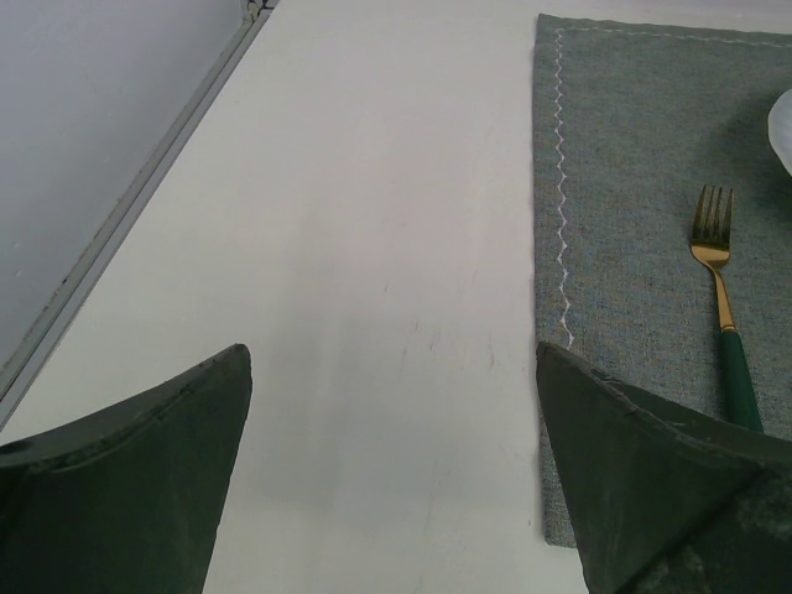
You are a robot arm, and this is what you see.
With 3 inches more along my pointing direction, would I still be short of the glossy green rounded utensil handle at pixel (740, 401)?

No.

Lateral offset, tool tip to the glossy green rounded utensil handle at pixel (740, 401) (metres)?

Should be 0.180 metres to the right.

